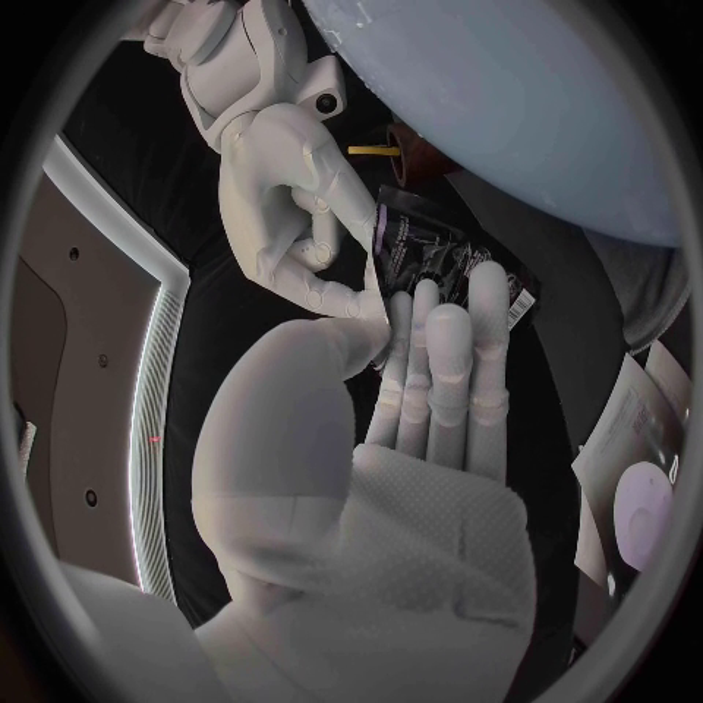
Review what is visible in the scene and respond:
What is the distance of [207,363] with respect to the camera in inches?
32.30

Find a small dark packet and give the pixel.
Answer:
[440,270]

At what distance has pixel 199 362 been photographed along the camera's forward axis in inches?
33.37

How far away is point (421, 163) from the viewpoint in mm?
232

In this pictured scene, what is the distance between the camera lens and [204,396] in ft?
2.526

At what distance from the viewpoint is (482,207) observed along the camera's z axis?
0.241m

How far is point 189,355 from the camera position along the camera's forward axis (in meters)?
0.906
